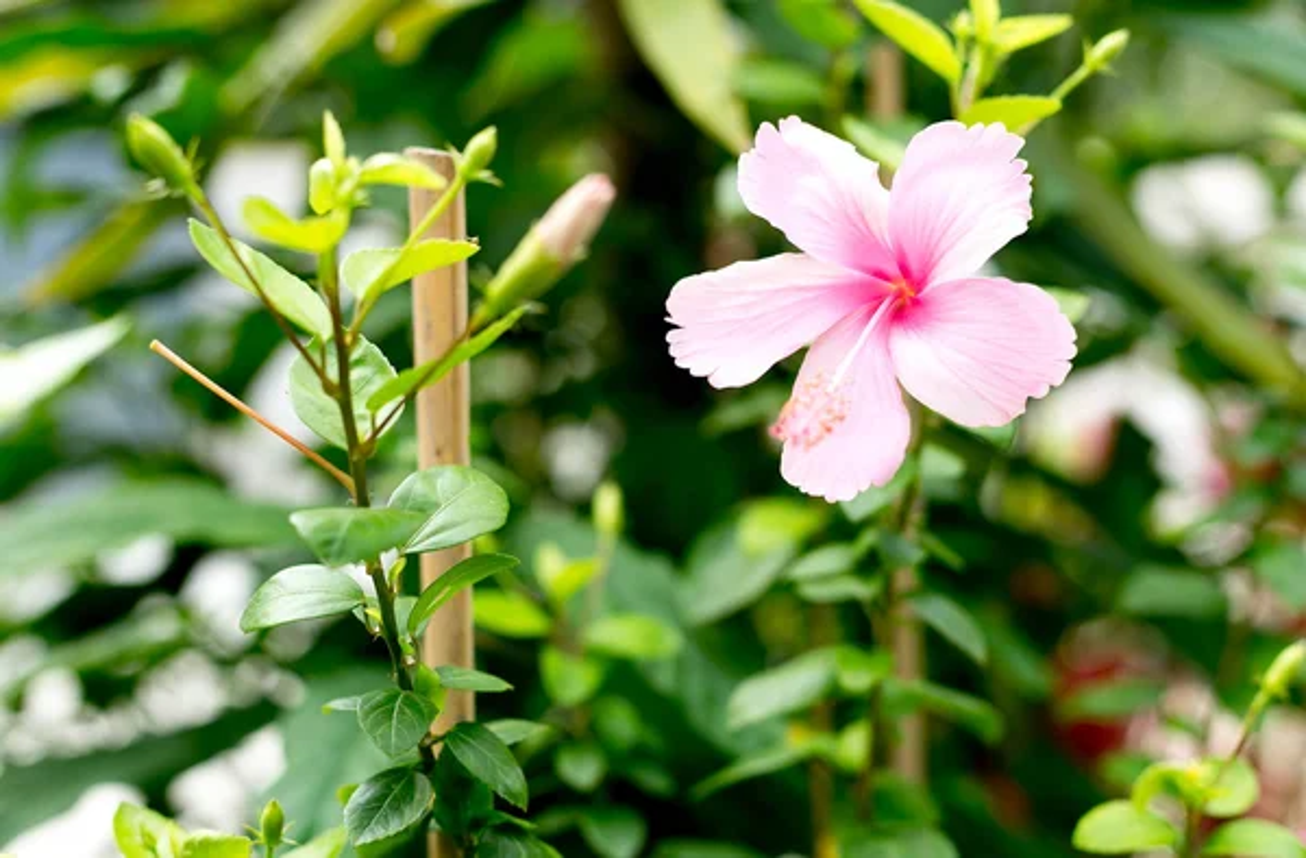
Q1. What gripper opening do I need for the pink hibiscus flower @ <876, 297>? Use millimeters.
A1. I'd put it at 104 mm.

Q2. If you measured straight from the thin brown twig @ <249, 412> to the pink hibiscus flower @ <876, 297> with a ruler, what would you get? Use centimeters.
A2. Around 18.7 cm.

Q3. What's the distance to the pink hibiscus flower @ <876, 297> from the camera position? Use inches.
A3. Roughly 21.5 in.

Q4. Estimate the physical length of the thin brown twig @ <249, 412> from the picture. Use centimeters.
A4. Roughly 6.8 cm.

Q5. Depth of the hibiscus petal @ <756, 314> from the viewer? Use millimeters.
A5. 534 mm, roughly.

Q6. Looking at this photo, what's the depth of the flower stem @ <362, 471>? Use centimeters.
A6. Estimated at 49.5 cm.

